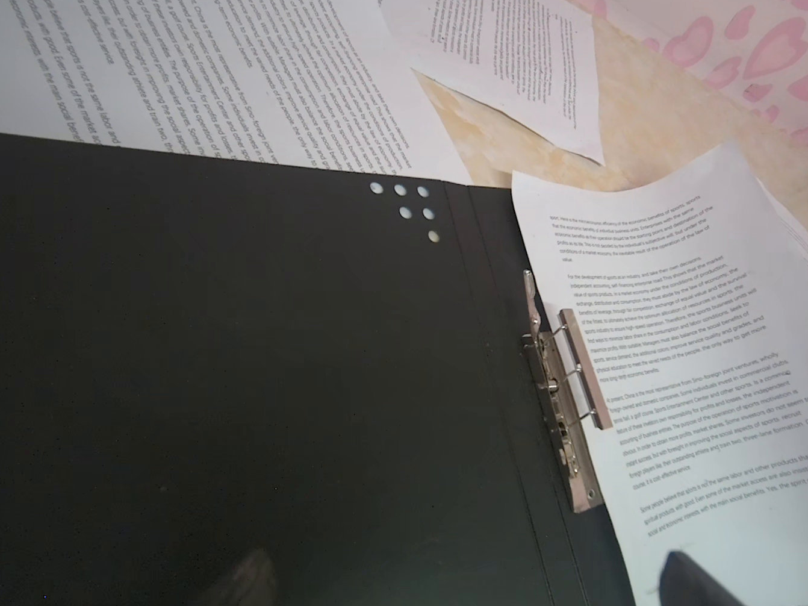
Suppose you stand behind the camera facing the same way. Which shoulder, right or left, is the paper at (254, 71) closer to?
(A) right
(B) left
(B)
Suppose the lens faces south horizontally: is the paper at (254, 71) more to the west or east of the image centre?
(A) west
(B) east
(B)
